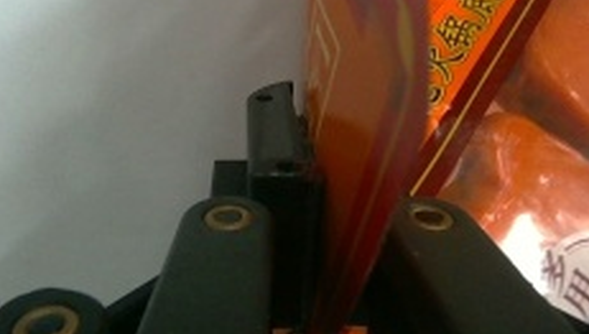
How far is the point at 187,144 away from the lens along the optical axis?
11.5cm

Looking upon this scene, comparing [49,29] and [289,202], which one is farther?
[49,29]

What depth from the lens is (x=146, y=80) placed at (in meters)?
0.12

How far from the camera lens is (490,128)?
0.12 meters

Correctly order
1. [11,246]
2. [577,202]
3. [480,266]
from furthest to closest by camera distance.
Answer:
1. [577,202]
2. [11,246]
3. [480,266]

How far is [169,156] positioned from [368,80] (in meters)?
0.06

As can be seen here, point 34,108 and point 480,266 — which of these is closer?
point 480,266

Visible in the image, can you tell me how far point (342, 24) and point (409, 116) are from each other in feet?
0.07

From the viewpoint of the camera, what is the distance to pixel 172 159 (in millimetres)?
113

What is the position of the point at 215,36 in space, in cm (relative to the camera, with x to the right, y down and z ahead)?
(-1.9, -3.0, 12.6)

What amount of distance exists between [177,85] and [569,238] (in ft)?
0.28

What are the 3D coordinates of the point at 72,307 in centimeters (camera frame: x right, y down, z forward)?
(-2.4, 1.5, 6.0)

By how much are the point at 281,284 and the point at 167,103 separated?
0.170 ft

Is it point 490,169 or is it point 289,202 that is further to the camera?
point 490,169

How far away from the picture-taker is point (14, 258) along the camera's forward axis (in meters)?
0.10

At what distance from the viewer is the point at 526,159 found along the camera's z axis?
4.71 inches

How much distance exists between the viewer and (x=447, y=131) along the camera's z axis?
11.8cm

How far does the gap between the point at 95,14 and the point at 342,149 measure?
0.07 m

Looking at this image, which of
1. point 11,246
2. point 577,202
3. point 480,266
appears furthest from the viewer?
point 577,202

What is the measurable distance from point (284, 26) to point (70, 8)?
0.05m

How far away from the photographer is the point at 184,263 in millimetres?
65

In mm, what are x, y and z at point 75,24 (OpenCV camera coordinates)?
(-48, -31, 114)

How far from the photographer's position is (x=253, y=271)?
0.07 metres
